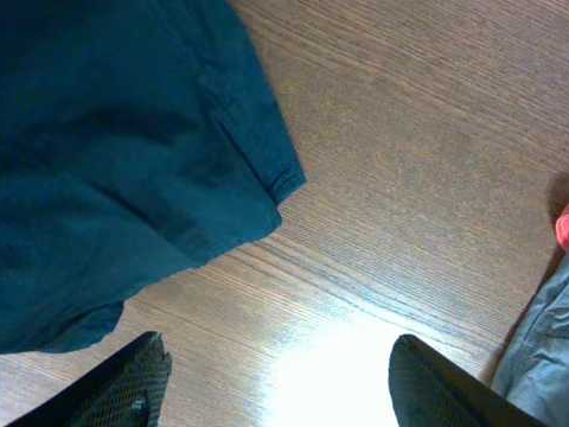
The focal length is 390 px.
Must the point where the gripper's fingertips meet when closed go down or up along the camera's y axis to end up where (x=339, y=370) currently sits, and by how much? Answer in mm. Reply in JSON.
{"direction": "down", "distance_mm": 104}

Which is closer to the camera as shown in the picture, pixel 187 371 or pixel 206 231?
pixel 206 231

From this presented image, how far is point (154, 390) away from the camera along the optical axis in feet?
0.29

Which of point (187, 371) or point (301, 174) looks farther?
point (187, 371)

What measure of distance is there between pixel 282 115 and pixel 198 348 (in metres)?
0.21

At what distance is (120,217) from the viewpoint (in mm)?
303

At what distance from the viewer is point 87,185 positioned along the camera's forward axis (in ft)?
0.98

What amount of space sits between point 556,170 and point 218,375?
0.33 m

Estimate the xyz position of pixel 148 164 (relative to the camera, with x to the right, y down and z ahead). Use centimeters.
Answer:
(-10.6, -3.8, 29.7)

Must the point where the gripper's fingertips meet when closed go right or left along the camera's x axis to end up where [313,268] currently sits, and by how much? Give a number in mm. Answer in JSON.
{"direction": "right", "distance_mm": 26}

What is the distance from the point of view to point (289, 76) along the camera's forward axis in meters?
0.30

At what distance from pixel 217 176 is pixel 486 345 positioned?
272mm

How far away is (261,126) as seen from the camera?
0.990 ft

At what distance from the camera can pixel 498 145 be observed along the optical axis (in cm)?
30.8

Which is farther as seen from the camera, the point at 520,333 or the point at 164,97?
the point at 520,333

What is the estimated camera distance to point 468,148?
0.31m

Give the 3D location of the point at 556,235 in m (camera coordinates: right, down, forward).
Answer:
(0.225, 0.018, 0.319)

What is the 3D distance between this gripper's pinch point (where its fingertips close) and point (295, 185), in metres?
0.22

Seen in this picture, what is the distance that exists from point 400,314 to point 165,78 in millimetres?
272

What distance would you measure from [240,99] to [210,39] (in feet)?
0.16

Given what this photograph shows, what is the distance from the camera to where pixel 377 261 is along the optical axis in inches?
12.73

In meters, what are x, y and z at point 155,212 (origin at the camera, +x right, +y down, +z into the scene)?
(-0.103, -0.001, 0.305)

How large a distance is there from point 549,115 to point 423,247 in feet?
0.47

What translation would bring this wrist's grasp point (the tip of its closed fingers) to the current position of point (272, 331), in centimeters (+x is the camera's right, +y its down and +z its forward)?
(-0.9, 6.8, 23.9)

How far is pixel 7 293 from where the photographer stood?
0.981 feet
